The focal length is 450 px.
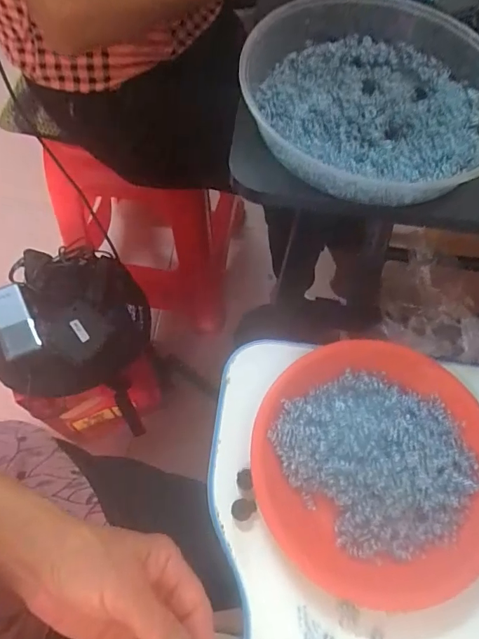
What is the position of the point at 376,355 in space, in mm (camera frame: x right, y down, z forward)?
(119, 31, 389)

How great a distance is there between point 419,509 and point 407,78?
384mm

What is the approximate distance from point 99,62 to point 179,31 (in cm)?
12.9

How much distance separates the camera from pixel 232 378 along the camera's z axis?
0.397 meters

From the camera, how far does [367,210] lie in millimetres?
806

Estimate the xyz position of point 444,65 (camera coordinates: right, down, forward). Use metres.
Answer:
(0.197, -0.244, 0.432)

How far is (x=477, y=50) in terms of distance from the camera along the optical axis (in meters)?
0.421

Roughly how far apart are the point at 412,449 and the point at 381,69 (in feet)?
1.151

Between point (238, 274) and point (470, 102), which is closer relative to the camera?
point (470, 102)

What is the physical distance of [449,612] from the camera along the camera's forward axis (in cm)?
32.2

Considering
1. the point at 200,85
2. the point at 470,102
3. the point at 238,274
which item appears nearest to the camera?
the point at 470,102

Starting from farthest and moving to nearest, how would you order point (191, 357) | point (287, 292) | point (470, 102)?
point (191, 357), point (287, 292), point (470, 102)

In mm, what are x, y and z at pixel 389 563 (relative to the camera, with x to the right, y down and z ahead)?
(111, 181, 330)

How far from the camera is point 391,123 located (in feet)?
1.276

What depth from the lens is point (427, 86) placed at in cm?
42.6

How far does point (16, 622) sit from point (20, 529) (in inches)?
4.48

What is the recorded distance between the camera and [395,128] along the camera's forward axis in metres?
0.392

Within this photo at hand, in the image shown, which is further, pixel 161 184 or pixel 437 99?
pixel 161 184

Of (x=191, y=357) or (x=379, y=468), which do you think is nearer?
(x=379, y=468)

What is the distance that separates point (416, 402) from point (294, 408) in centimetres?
10.6

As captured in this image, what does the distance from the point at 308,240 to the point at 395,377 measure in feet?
1.799

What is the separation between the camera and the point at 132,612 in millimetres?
268

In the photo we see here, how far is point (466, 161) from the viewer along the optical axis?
0.367 metres
